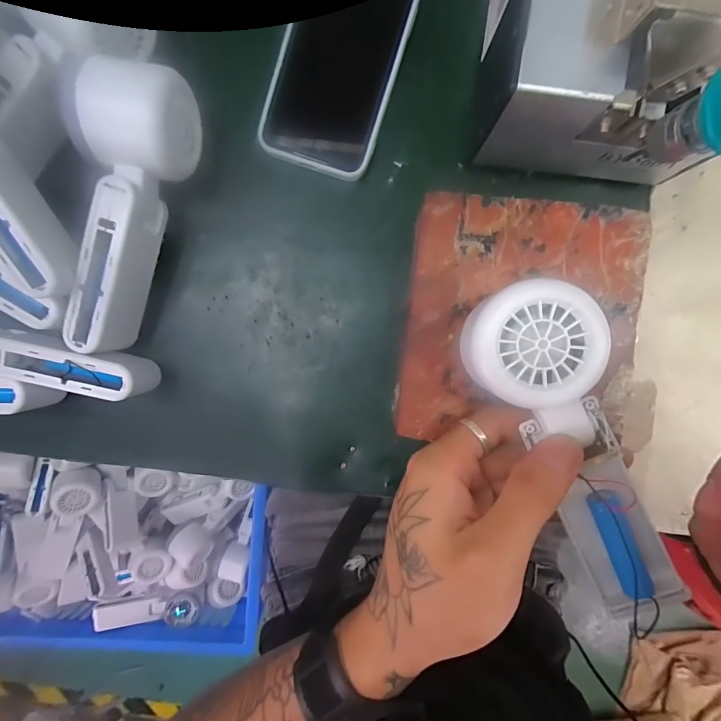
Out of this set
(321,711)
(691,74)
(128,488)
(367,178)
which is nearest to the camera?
(691,74)

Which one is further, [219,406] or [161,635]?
[161,635]

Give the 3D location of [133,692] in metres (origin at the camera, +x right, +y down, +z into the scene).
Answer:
(-0.621, 0.906, 1.033)

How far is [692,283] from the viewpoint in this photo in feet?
0.83

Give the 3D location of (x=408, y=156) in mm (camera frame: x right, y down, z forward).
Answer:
(32, -136, 252)

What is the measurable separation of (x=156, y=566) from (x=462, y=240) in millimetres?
650

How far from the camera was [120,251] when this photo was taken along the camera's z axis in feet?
0.71

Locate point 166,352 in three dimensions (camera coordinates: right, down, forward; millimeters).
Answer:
(-135, -5, 262)

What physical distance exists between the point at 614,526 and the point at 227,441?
233 millimetres

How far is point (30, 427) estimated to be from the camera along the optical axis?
0.25m

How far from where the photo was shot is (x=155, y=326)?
260mm

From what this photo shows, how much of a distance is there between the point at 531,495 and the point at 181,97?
0.28m

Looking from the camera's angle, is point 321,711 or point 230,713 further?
point 230,713

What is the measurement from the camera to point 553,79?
17.3 cm

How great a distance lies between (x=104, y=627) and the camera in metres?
0.59

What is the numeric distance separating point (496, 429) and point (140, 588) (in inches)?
28.53

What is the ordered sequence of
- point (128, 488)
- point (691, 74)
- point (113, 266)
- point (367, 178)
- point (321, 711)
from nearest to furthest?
point (691, 74), point (321, 711), point (113, 266), point (367, 178), point (128, 488)

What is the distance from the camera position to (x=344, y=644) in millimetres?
195

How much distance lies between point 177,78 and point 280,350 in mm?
169

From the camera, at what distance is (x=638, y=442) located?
0.844ft

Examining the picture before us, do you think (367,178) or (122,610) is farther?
(122,610)

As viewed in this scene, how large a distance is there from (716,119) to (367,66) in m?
0.22

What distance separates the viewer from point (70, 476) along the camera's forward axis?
1.737 feet
